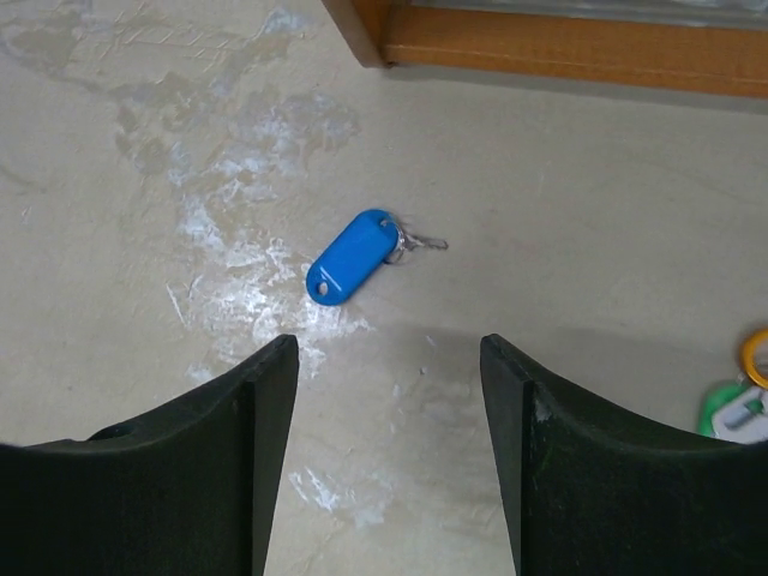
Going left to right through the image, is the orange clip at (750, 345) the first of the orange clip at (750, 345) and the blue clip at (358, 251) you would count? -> No
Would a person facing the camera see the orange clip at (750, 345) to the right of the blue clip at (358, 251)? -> No
